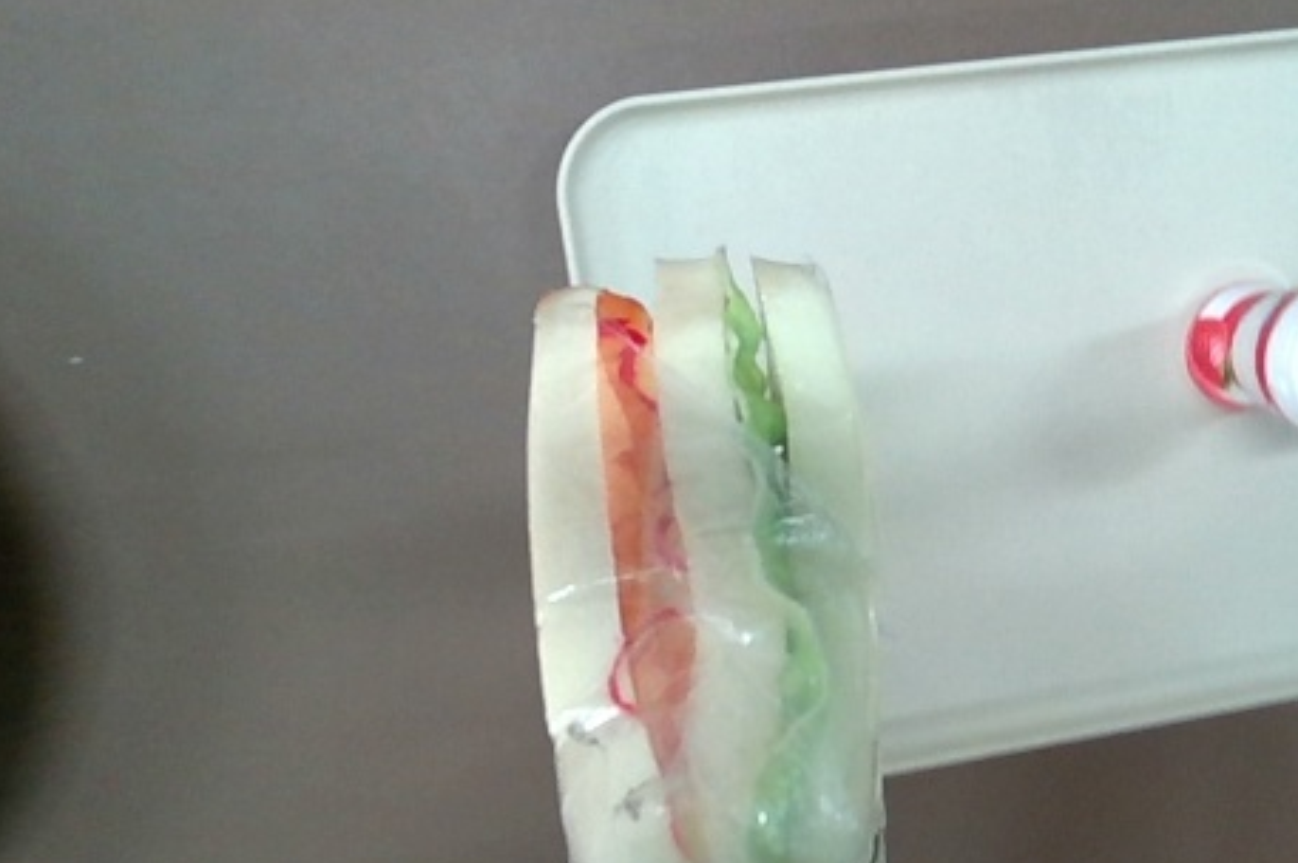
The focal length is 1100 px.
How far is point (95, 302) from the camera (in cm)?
37.4
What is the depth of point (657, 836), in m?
0.118
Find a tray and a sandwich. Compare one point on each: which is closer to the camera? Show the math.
Tray: pixel (1120, 554), depth ≈ 44.3 cm
Sandwich: pixel (702, 546), depth ≈ 14.0 cm
Compare the depths: 14.0 < 44.3
Closer to the camera: sandwich
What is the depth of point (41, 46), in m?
0.359
